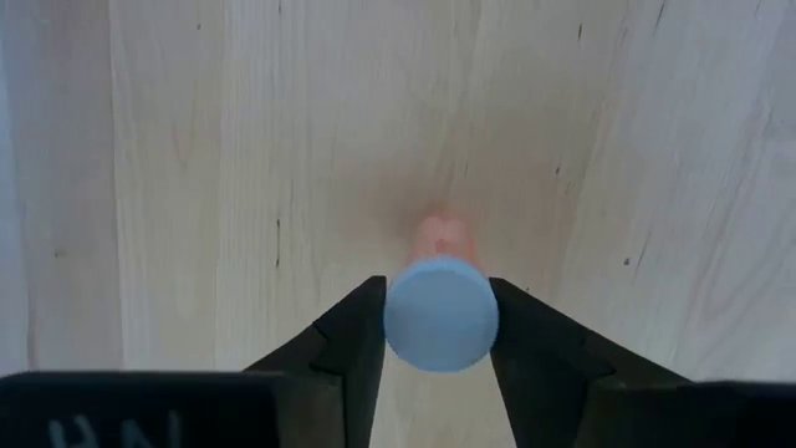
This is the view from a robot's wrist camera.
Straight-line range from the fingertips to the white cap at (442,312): 0.018m.
